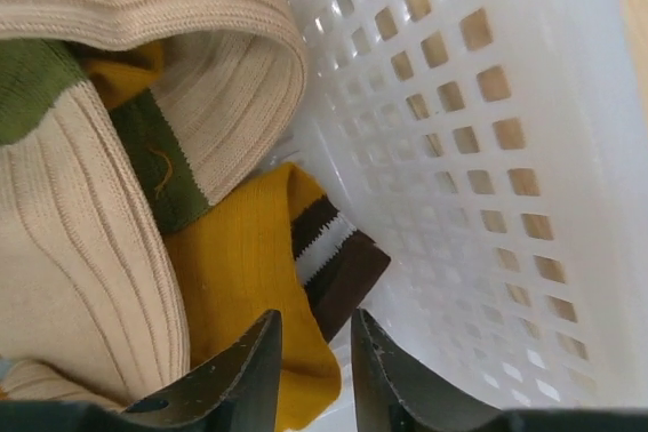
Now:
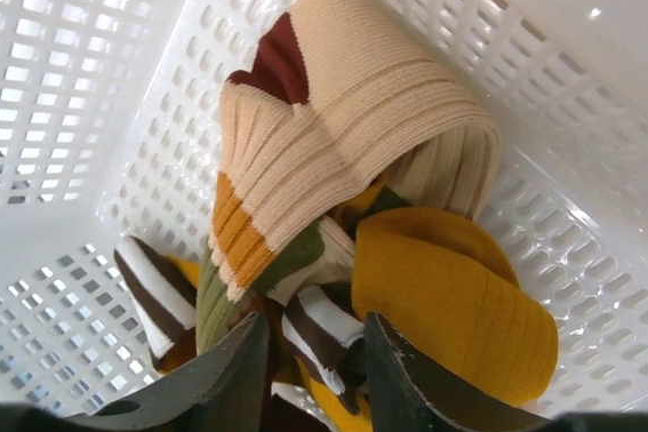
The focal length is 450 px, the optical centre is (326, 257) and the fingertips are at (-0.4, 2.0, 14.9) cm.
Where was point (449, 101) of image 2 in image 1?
[276, 7]
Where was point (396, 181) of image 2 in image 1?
[167, 94]
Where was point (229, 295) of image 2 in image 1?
out of view
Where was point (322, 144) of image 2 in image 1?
out of view
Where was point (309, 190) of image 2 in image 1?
out of view
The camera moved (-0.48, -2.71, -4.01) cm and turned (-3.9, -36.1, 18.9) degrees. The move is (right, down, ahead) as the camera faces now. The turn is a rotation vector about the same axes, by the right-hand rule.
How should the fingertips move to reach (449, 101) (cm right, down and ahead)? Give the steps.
Same point in image 1: (276, 7)
Lens distortion: small
Corrected for the turn = (276, 7) rotated by (3.9, 36.1, -18.9) degrees = (479, -73)
Disparity in y = -73 − 101 = -174 px
Pixels from centre = -73 − 257 = -330 px
Depth = (focal length × move down − pixels from centre × move ahead) / disparity = (450 × (-2.71) − (-330) × (-4.01)) / (-174) = (-1219.5 − 1323.3) / (-174) = -2542.8 / (-174) = 14.6 cm
Right of the camera = (x − centre x) × depth / focal length = (449 − 326) × 14.6 / 450 = 4.0 cm
Down from the camera = (y − centre y) × depth / focal length = (101 − 257) × 14.6 / 450 = -5.1 cm
From the fingertips = (right, down, depth) − fingertips = (4.0, -5.1, 14.6) − (-0.4, 2.0, 14.9) = (4.4, -7.1, -0.3) cm
Between the fingers? no
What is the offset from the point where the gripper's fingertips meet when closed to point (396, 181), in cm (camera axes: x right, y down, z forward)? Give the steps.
Same point in image 1: (167, 94)
Lens distortion: small
Corrected for the turn = (167, 94) rotated by (3.9, 36.1, -18.9) degrees = (406, 80)
Disparity in y = 80 − 181 = -101 px
Pixels from centre = 80 − 257 = -177 px
Depth = (focal length × move down − pixels from centre × move ahead) / disparity = (450 × (-2.71) − (-177) × (-4.01)) / (-101) = (-1219.5 − 709.77) / (-101) = -1929.27 / (-101) = 19.1 cm
Right of the camera = (x − centre x) × depth / focal length = (396 − 326) × 19.1 / 450 = 3.0 cm
Down from the camera = (y − centre y) × depth / focal length = (181 − 257) × 19.1 / 450 = -3.2 cm
From the fingertips = (right, down, depth) − fingertips = (3.0, -3.2, 19.1) − (-0.4, 2.0, 14.9) = (3.4, -5.2, 4.2) cm
Between the fingers? no
